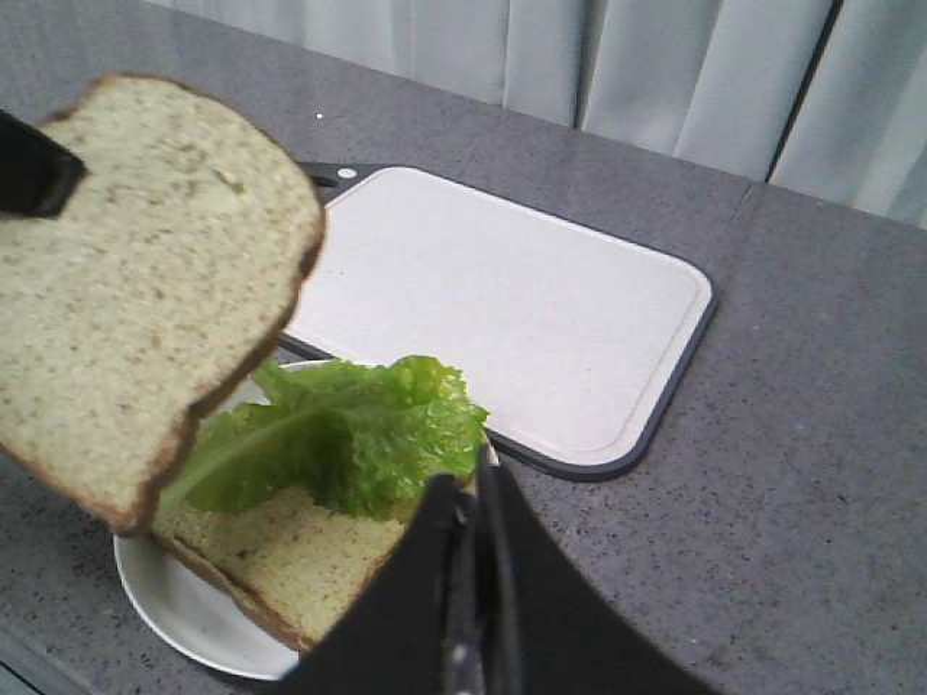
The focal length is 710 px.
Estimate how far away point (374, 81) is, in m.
0.797
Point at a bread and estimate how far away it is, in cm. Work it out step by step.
Position in the image: (147, 297)
Endpoints: (29, 219), (247, 372)
Apparent size = √((247 − 29)² + (372 − 219)²) = 266 px
True size ≈ 9.1 cm
Depth = focal length × true size / apparent size = 710 × 9.1 / 266 = 24.3 cm
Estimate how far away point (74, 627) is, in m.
0.312
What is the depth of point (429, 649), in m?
0.068
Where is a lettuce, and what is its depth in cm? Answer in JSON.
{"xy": [352, 433], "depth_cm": 33.8}
